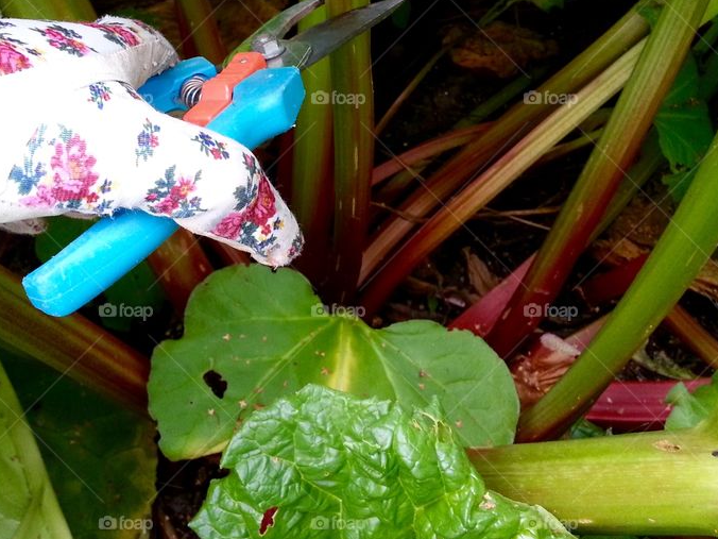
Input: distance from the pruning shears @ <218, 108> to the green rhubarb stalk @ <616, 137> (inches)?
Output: Around 9.3 inches
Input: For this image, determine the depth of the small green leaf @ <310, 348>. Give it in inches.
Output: Around 23.9 inches
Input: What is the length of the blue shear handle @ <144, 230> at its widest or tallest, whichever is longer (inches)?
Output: Around 4.7 inches
